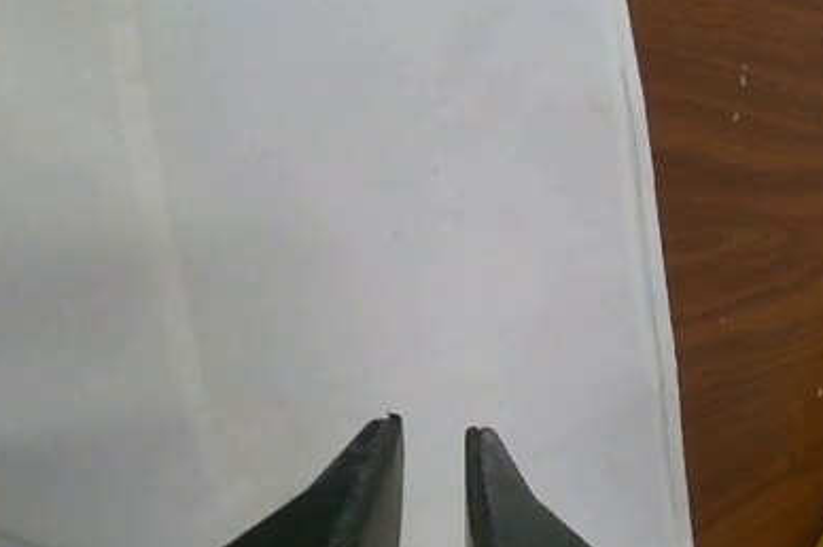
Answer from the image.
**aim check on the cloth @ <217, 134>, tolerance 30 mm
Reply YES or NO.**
NO.

